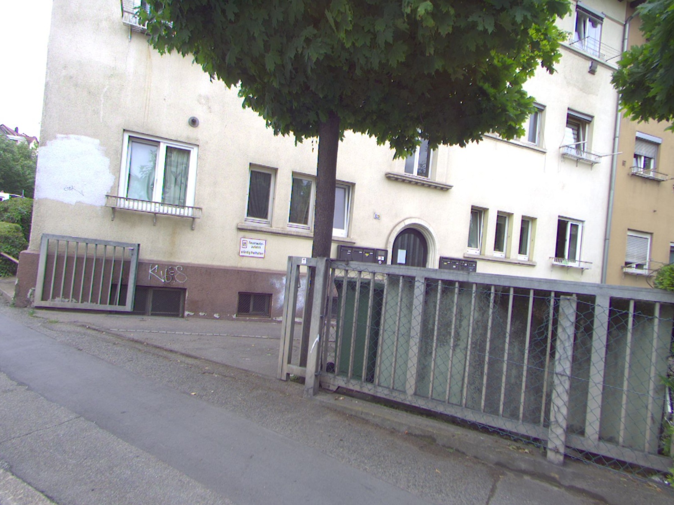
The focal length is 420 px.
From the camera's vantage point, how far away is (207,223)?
25.3ft

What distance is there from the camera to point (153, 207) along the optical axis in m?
7.36

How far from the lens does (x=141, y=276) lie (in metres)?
7.18

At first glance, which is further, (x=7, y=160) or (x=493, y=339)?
(x=7, y=160)

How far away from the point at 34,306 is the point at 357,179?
609cm

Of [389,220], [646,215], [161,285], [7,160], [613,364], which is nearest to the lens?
[613,364]

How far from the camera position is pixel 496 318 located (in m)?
3.17

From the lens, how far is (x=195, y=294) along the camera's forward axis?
7.54 m

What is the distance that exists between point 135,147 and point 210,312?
3095 millimetres

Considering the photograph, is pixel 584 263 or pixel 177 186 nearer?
pixel 177 186

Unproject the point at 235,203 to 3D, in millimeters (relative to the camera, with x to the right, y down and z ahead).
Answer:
(-1921, -893, 7931)

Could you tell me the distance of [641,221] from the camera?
41.9 feet

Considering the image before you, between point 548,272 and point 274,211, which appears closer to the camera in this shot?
point 274,211

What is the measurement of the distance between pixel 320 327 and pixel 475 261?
4.24m

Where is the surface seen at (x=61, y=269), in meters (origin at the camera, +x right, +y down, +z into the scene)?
(-4.37, 0.27, 6.71)

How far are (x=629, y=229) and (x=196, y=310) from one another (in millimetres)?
12691

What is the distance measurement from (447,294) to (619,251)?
11780 millimetres

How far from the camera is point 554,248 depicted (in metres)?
11.4

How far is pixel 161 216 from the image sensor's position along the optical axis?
741 cm

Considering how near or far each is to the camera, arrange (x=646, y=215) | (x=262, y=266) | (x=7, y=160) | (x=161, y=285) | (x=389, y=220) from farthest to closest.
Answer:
1. (x=7, y=160)
2. (x=646, y=215)
3. (x=389, y=220)
4. (x=262, y=266)
5. (x=161, y=285)

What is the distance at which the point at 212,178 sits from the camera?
25.5ft

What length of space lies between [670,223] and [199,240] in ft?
47.5

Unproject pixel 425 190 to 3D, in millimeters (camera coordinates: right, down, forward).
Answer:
(2060, -1395, 9624)
